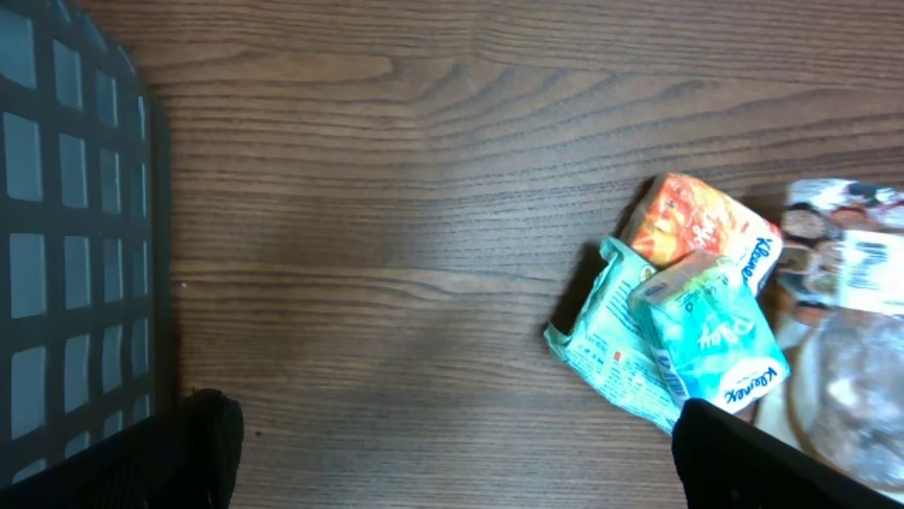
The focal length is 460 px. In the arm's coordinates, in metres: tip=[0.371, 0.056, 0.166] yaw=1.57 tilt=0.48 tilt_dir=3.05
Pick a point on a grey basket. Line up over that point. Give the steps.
Grey basket: at (82, 125)
Where the gripper would land: (437, 319)
Error right in the picture ≈ -0.134 m
Error up in the picture ≈ 0.082 m
Picture right, in the arm's axes = (cos(yaw), sin(yaw)) = (cos(1.57), sin(1.57)) = (0.001, 1.000)
Picture up, in the arm's axes = (-sin(yaw), cos(yaw)) = (-1.000, 0.001)
Move = error right · picture right + error up · picture up = -0.134 · (0.001, 1.000) + 0.082 · (-1.000, 0.001) = (-0.082, -0.134) m
New position = tip + move = (0.371, 0.056) + (-0.082, -0.134) = (0.289, -0.078) m
Distance to move = √((-0.082)² + (-0.134)²) = 0.157 m
Already lined up (within 0.02 m)? 0.157 ≥ 0.02, so no
